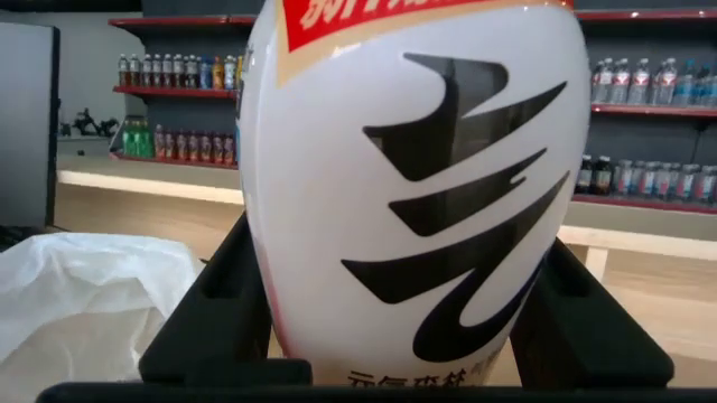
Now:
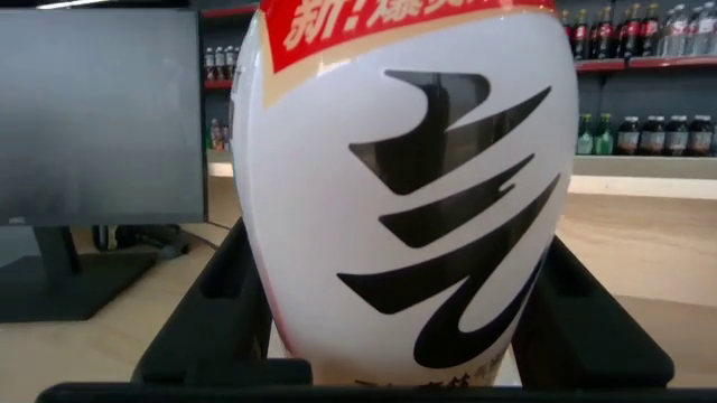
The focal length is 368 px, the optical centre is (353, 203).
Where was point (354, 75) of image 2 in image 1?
moved
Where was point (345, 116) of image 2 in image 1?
moved
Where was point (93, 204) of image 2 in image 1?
out of view
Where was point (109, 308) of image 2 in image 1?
out of view
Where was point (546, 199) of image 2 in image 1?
on the gripper
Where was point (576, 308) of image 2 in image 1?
on the gripper
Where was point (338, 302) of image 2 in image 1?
moved
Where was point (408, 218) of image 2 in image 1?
moved
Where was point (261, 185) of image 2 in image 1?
moved
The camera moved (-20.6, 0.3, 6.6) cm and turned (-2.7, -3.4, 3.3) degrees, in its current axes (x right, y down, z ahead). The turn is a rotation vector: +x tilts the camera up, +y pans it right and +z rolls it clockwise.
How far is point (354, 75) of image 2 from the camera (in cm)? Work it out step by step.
Same point in image 1: it moved, so can't triangulate
Estimated depth ≈ 5.3 cm
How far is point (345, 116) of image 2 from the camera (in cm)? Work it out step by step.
Same point in image 1: it moved, so can't triangulate
Estimated depth ≈ 5.5 cm
